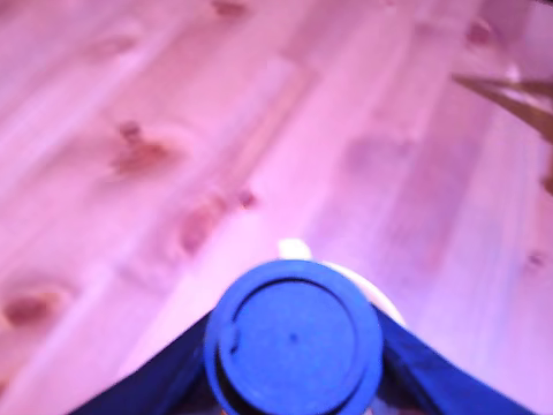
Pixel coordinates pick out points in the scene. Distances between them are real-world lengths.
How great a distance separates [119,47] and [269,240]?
0.226m

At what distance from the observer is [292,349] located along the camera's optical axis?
96 mm

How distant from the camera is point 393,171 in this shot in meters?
0.372

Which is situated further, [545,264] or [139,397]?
[545,264]

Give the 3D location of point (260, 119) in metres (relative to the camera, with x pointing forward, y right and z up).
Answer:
(0.397, -0.012, 0.068)

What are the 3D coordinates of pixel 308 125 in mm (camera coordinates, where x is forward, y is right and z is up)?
(395, 24, 63)

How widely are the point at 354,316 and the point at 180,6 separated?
0.440 m

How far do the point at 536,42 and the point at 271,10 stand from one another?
238 millimetres

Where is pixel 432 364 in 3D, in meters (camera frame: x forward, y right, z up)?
(0.094, 0.028, -0.028)

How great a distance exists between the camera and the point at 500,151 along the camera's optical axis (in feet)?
1.271

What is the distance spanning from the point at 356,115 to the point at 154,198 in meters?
0.167

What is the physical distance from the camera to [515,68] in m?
0.443

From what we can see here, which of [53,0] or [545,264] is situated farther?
[53,0]

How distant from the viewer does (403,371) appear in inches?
3.63

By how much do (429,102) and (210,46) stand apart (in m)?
0.188

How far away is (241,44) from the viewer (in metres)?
0.447

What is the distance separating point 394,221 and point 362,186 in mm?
35

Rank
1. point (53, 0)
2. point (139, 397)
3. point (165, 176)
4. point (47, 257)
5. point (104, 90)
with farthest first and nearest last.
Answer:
point (53, 0) → point (104, 90) → point (165, 176) → point (47, 257) → point (139, 397)

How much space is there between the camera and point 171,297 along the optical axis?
0.307 metres

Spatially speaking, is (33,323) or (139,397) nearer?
(139,397)

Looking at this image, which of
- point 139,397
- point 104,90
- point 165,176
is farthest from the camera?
point 104,90

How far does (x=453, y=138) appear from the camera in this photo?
0.393 metres

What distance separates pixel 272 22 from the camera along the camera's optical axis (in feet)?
1.535
